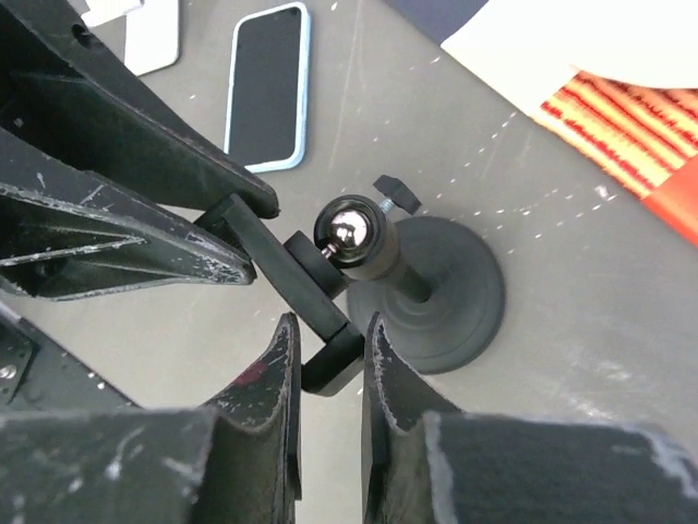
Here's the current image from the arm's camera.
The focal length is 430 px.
[request] How far do you reckon the surface at x=376, y=106 is from the surface at x=533, y=169? No need to be exact. Answer in a sentence.
[reply] From the surface at x=376, y=106 to the surface at x=533, y=169 it is 13 centimetres.
[request] Determine whether the surface at x=661, y=66 or the surface at x=377, y=507 is closer to the camera. Answer in a sentence.
[reply] Of the surface at x=661, y=66 and the surface at x=377, y=507, the one in front from the camera's view is the surface at x=377, y=507.
[request] what depth is the surface at x=491, y=211 at
No need to be exact. Answer in a sentence.
[reply] The camera is separated from the surface at x=491, y=211 by 30 centimetres.
[request] Is the surface at x=376, y=106 more remote from the camera than the surface at x=27, y=55? (Y/N)
[reply] Y
[request] Tell me the distance between the camera and the surface at x=533, y=169. No need to be exact. Answer in a sentence.
[reply] Measured from the camera, the surface at x=533, y=169 is 30 centimetres away.
[request] distance camera the surface at x=214, y=27
No need to be exact. Answer in a sentence.
[reply] From the viewpoint of this photo, the surface at x=214, y=27 is 42 centimetres away.
[request] Distance from the surface at x=491, y=211 to the surface at x=377, y=507? No need to be exact. Answer in a sentence.
[reply] The estimated distance from the surface at x=491, y=211 to the surface at x=377, y=507 is 27 centimetres.
[request] Estimate, in the real 3D scene, the distance from the surface at x=27, y=55 to the surface at x=661, y=66. No need to be exact. Answer in a sentence.
[reply] The surface at x=27, y=55 and the surface at x=661, y=66 sit about 31 centimetres from each other.
